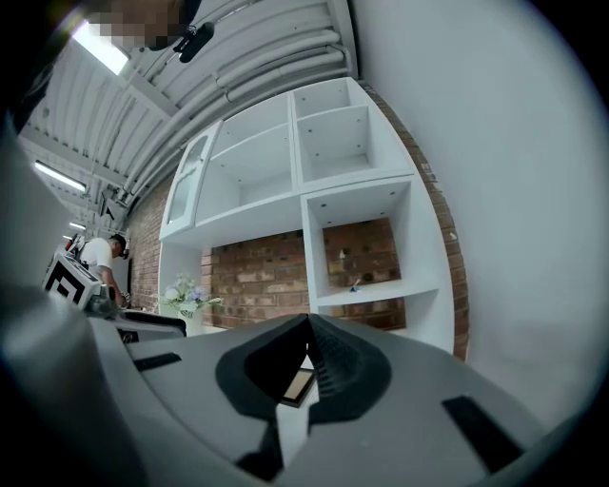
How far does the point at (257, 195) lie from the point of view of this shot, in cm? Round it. Maybe 67 cm.
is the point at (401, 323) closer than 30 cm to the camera No
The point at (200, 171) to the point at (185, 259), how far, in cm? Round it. Close to 44 cm.
